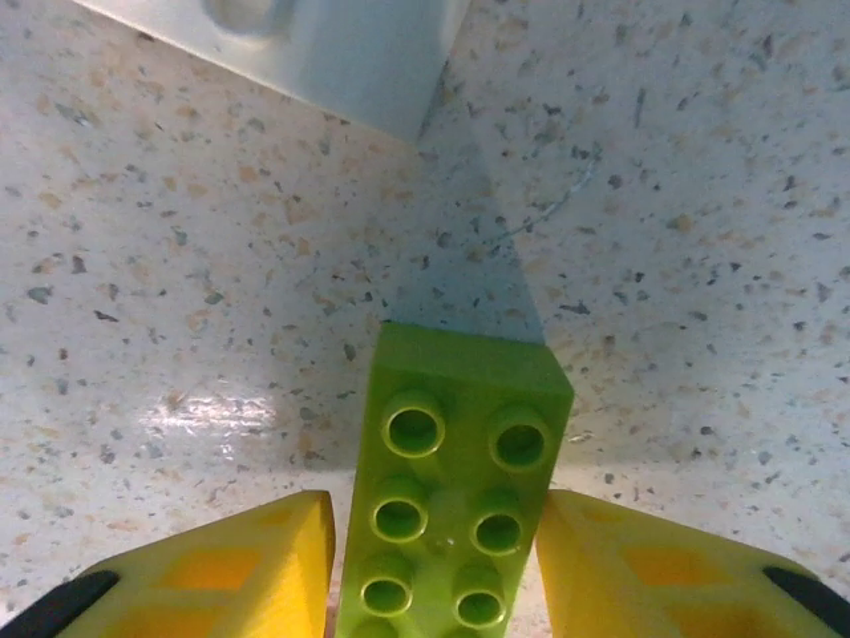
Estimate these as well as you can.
To be level with the white brick near <332, 53>, the gripper must still advance 9 mm.
The Euclidean distance from the gripper fingertips to the lime green brick near <458, 465> is 17 mm.
The end effector points straight at the white brick near <332, 53> after shifting 14 mm to the left and 74 mm up.
